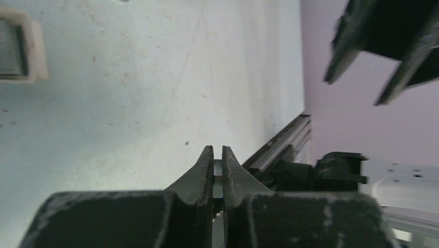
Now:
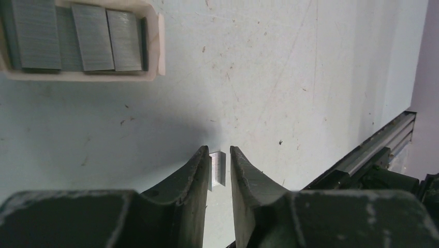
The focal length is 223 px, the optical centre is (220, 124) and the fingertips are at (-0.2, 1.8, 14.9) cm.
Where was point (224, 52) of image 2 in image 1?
[116, 62]
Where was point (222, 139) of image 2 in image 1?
[124, 141]
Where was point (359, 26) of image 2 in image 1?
[246, 44]
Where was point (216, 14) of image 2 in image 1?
[104, 28]
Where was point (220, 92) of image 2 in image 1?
[117, 98]
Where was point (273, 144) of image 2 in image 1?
[179, 145]
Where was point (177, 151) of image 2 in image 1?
[74, 155]
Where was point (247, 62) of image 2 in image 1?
[142, 71]
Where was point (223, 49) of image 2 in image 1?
[115, 59]
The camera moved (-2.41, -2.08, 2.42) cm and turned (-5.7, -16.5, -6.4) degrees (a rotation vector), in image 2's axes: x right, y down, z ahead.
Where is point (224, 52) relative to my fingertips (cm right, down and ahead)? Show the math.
Match in image 1: (116, 62)
Lens distortion: small
Without the rotation = (116, 62) rotated by (5.7, 16.5, 6.4) degrees = (193, 36)
Parallax in x = 193 - 224 = -31 px
Pixels from centre = 193 - 220 = -27 px
Depth = (focal length · move right - pixels from centre · move ahead) / parallax = (223 · (-2.41) - (-27) · 2.42) / (-31) = (-537.43 - (-65.34)) / (-31) = -472.09 / (-31) = 15.2 cm
Right of the camera = (x - centre x) · depth / focal length = (224 - 220) · 15.2 / 223 = 0.3 cm
Down from the camera = (y - centre y) · depth / focal length = (52 - 124) · 15.2 / 223 = -4.9 cm
From the fingertips = (right, down, depth) - fingertips = (0.3, -4.9, 15.2) - (-0.2, 1.8, 14.9) = (0.5, -6.7, 0.3) cm
Between the fingers? no
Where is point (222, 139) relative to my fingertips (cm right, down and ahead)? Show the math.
Match in image 1: (124, 141)
Lens distortion: small
Without the rotation = (124, 141) rotated by (5.7, 16.5, 6.4) degrees = (193, 112)
Parallax in x = 193 - 222 = -29 px
Pixels from centre = 193 - 220 = -27 px
Depth = (focal length · move right - pixels from centre · move ahead) / parallax = (223 · (-2.41) - (-27) · 2.42) / (-29) = (-537.43 - (-65.34)) / (-29) = -472.09 / (-29) = 16.3 cm
Right of the camera = (x - centre x) · depth / focal length = (222 - 220) · 16.3 / 223 = 0.1 cm
Down from the camera = (y - centre y) · depth / focal length = (139 - 124) · 16.3 / 223 = 1.1 cm
From the fingertips = (right, down, depth) - fingertips = (0.1, 1.1, 16.3) - (-0.2, 1.8, 14.9) = (0.3, -0.7, 1.4) cm
Between the fingers? maybe
